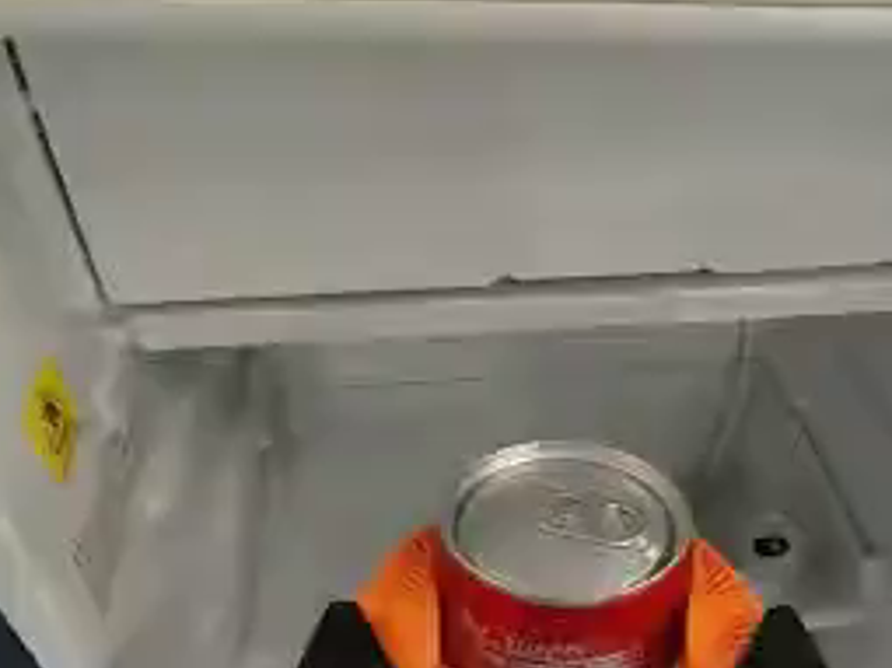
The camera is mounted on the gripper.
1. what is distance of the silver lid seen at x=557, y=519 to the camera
~18.1cm
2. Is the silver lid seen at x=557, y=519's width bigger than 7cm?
no
